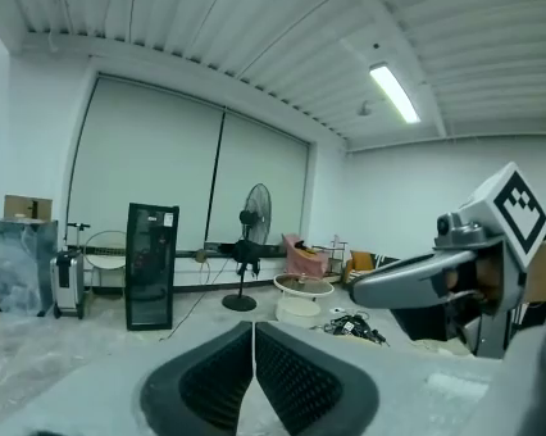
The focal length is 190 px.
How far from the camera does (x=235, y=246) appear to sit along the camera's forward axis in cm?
283.0

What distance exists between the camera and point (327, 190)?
375.8 cm

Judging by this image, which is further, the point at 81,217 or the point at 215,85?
the point at 215,85

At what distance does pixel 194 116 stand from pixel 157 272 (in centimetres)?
216.5

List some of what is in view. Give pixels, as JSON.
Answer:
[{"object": "floor fan", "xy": [254, 244]}]

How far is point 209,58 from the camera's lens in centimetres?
204.1

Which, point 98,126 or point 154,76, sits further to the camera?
point 154,76

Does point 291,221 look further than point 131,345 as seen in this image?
Yes

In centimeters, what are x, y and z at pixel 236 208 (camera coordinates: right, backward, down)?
(-55.1, -288.1, -14.9)

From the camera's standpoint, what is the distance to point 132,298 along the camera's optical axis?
1.245 m

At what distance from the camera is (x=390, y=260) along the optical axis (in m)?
3.188

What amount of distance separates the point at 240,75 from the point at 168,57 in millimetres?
1001

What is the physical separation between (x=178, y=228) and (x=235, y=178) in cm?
110.6

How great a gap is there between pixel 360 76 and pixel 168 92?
8.264ft

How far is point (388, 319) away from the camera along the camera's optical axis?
2121 millimetres

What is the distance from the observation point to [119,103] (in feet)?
5.877

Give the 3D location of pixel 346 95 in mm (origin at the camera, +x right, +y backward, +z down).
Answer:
(1106, -2540, -1797)

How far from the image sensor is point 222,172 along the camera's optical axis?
2719 mm
